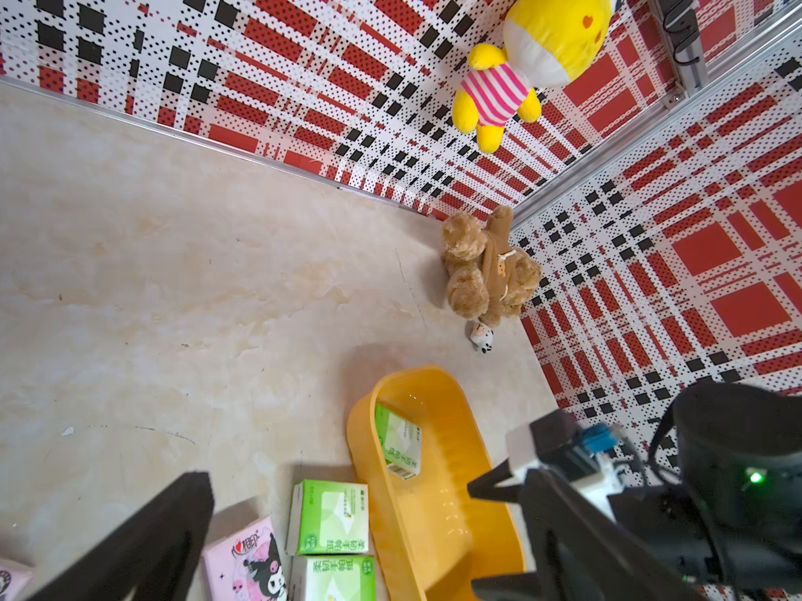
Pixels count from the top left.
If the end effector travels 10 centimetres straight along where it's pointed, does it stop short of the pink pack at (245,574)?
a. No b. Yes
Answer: a
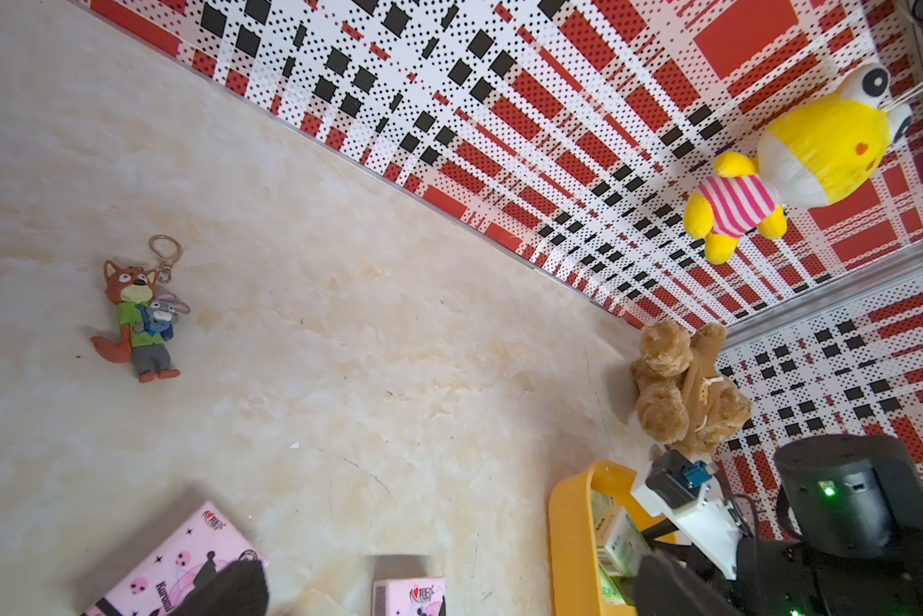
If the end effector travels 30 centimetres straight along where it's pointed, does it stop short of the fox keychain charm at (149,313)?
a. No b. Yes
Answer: a
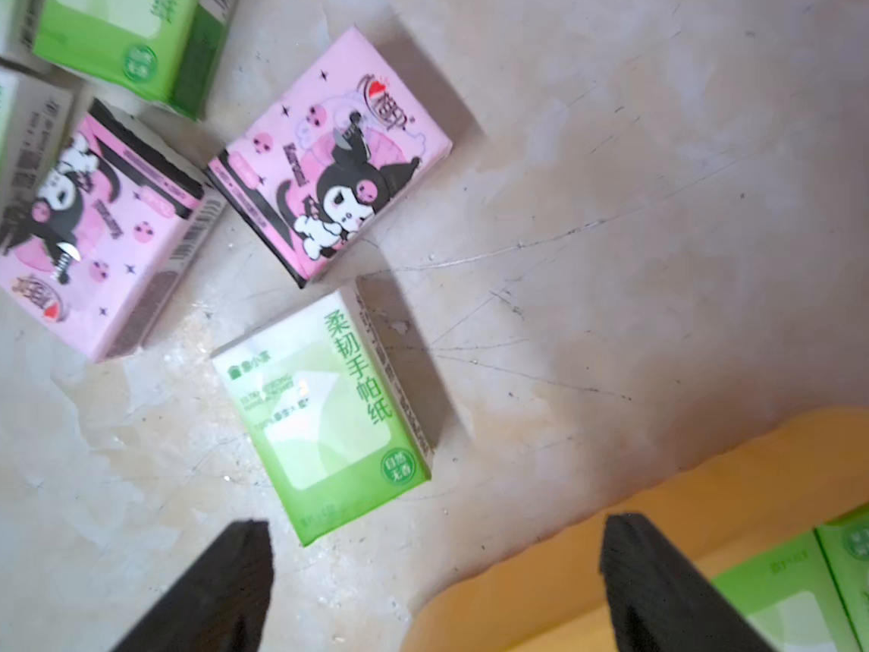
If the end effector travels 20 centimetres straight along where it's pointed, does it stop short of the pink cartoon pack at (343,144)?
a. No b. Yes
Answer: a
